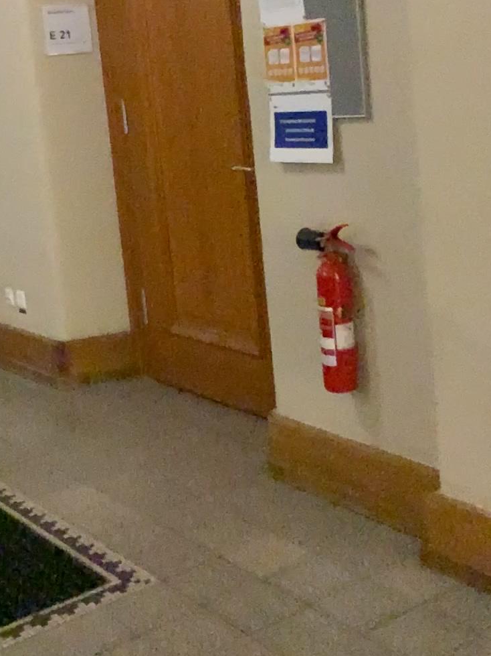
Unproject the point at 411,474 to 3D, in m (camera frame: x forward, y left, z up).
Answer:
(3.19, -0.48, -0.42)

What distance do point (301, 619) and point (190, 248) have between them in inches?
81.0

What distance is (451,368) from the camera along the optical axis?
2.82 m

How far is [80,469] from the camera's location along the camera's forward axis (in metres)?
3.96

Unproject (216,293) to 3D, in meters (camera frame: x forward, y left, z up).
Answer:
(4.43, 0.12, 0.14)

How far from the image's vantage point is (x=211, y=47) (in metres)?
4.09

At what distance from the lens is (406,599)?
2866 millimetres

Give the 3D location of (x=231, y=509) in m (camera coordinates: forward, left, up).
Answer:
(3.52, 0.05, -0.58)

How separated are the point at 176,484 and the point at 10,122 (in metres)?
2.03

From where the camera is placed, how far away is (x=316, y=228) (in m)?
3.29

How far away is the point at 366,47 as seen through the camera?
9.88ft

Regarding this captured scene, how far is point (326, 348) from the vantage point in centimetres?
339

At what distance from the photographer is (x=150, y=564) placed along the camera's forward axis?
125 inches

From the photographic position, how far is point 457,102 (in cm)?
261
